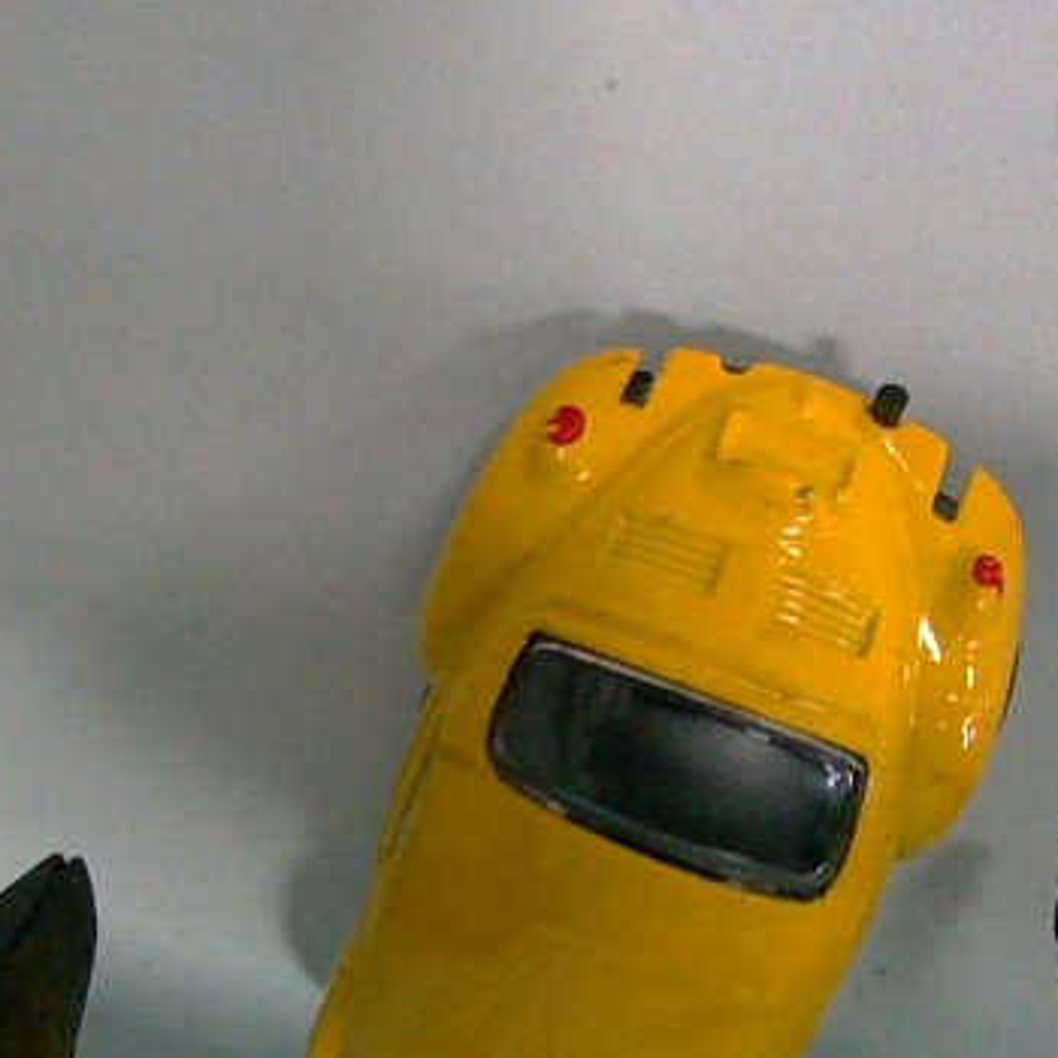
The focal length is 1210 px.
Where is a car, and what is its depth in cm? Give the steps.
Location: (678, 835)
Edge pixels: (427, 701), (884, 877)
Size in the image = sqrt((884 - 427)^2 + (877 - 701)^2) = 490 px
True size ≈ 3.6 cm
Distance = focal length * true size / size in the image = 1210 * 3.6 / 490 = 8.9 cm
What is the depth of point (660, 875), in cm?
8.5
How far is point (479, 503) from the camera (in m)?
0.096
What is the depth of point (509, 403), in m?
0.111
